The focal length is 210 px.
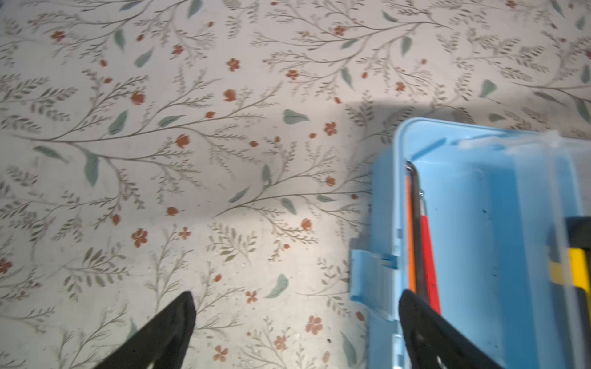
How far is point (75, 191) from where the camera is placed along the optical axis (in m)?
0.221

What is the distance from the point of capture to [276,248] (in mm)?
221

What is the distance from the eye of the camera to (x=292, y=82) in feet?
0.850

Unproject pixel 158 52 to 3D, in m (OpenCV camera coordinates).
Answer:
(-0.170, -0.153, 0.257)

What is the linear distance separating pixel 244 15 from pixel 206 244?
27.4 centimetres

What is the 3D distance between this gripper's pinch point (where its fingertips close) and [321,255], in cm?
13.3

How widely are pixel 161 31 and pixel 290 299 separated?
0.338 metres

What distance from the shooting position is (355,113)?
0.256 meters

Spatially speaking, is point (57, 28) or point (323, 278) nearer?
point (323, 278)

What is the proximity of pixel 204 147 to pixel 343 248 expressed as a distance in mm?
187

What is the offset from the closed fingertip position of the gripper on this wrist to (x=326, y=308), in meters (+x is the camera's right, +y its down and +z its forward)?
(0.032, 0.068, 0.118)

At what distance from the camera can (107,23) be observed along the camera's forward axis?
26.0cm

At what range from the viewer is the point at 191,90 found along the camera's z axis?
0.250m

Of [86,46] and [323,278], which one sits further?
[86,46]

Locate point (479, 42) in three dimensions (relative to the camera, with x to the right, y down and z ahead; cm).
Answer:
(25.3, -18.3, 28.6)

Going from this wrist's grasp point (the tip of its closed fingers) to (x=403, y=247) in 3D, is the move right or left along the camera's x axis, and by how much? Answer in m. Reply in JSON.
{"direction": "right", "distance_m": 0.082}

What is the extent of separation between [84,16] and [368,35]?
1.190 feet

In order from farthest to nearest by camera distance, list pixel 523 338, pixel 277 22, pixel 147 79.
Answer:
pixel 277 22 → pixel 147 79 → pixel 523 338

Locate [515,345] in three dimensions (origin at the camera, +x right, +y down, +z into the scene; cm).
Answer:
(21.7, 14.8, 20.4)

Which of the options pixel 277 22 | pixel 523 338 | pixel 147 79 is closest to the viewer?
pixel 523 338

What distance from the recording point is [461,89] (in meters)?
0.271

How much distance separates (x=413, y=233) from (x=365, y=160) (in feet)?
0.292

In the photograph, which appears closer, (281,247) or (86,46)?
(281,247)

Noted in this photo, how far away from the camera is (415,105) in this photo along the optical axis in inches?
10.34

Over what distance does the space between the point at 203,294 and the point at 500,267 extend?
1.036ft

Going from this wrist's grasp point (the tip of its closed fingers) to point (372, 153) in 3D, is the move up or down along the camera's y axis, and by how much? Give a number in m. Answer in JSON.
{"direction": "up", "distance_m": 0.086}

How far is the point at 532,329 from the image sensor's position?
192 millimetres
